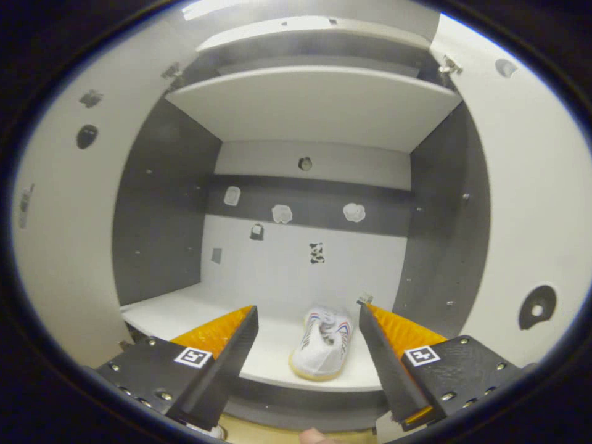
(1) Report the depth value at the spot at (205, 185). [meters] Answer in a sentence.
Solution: The distance from the camera to the spot at (205, 185) is 0.471 meters.
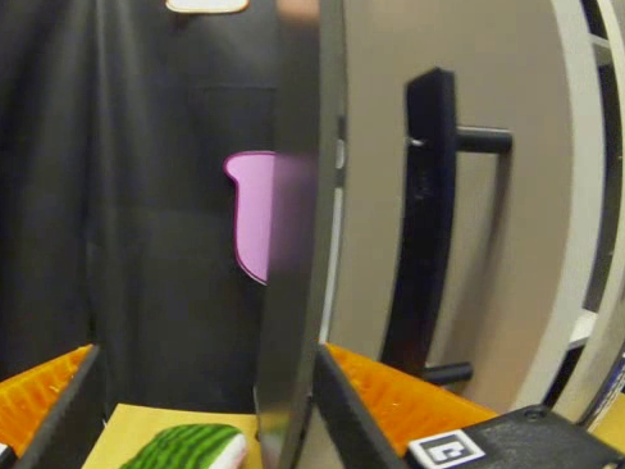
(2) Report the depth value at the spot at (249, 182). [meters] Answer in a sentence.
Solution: The distance from the camera to the spot at (249, 182) is 0.767 meters.
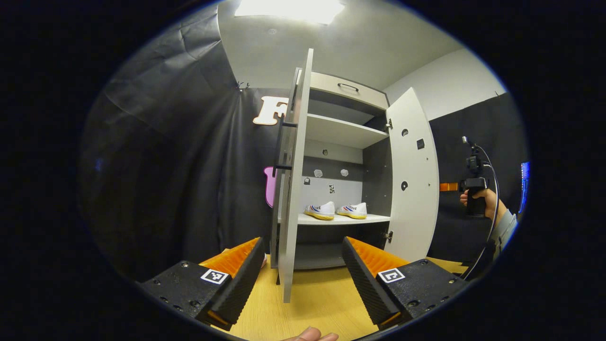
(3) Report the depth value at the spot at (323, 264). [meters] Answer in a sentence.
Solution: The distance from the camera to the spot at (323, 264) is 0.461 meters.
